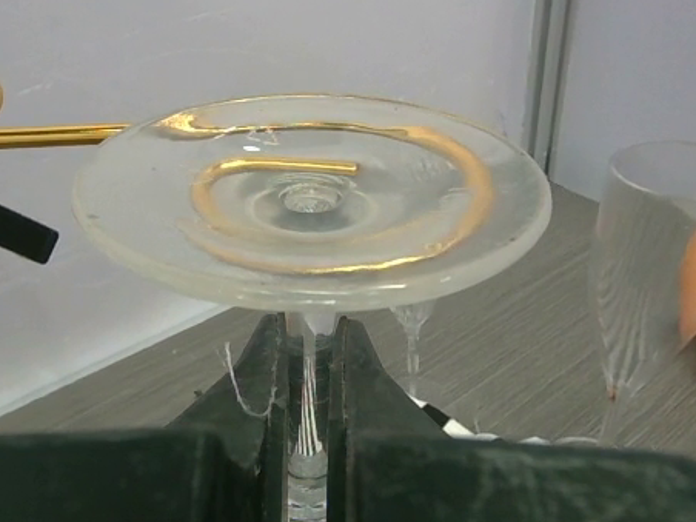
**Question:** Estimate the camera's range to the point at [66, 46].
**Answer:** 38.7 centimetres

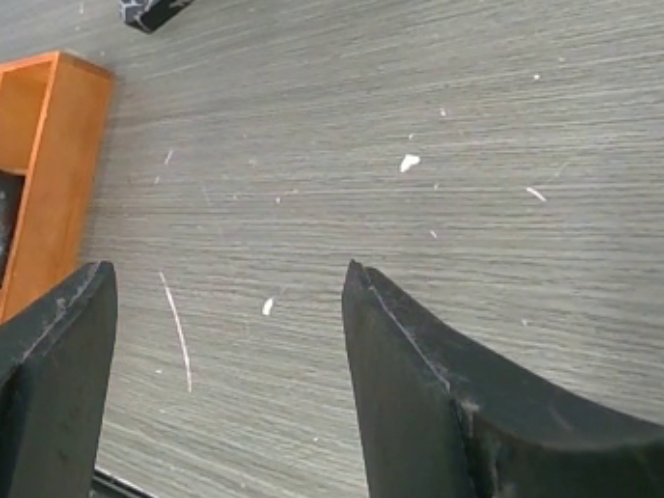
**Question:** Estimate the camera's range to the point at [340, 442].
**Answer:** 35.4 centimetres

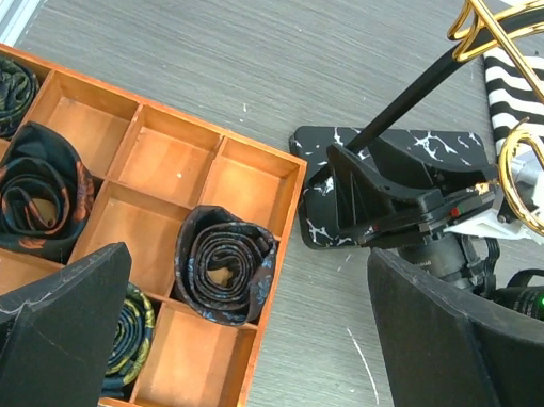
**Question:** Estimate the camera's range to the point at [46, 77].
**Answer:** 36.8 centimetres

